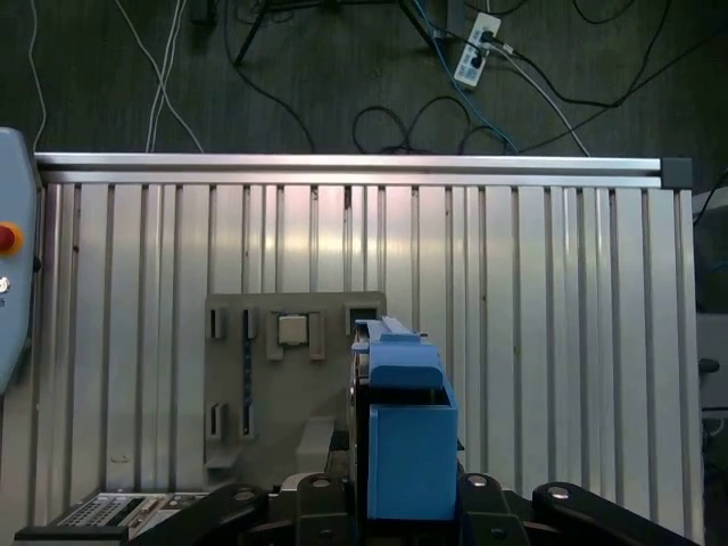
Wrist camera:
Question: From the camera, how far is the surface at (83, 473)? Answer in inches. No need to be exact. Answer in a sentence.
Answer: The distance between the camera and the surface at (83, 473) comes out to 20 inches.

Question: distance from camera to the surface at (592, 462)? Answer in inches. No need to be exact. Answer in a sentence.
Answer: From where the picture was taken, the surface at (592, 462) is about 21 inches away.

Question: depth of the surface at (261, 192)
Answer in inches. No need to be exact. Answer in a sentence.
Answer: The surface at (261, 192) sits 21 inches from the camera.

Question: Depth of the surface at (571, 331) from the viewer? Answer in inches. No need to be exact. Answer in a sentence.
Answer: The distance between the lens and the surface at (571, 331) is 21 inches.

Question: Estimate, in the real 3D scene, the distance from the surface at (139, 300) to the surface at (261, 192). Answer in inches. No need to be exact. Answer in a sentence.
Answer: Measured point to point, the surface at (139, 300) and the surface at (261, 192) are 7 inches apart.

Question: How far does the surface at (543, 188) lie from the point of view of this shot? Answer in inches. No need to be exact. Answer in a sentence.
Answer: Seen from the camera, the surface at (543, 188) lies at a depth of 21 inches.

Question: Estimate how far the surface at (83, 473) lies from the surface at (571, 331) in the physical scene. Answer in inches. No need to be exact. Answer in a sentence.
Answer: The real-world distance between the surface at (571, 331) and the surface at (83, 473) is approximately 23 inches.

